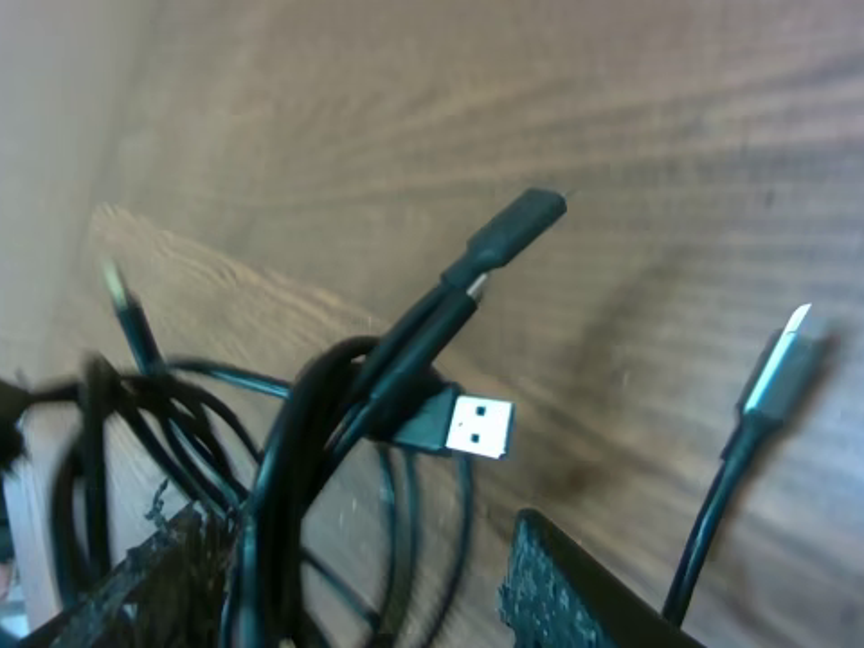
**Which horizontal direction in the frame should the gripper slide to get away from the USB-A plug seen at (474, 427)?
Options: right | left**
left

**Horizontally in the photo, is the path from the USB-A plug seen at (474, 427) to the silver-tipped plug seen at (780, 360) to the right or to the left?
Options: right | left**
right

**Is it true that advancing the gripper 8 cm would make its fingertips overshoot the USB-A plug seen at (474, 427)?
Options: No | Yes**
Yes

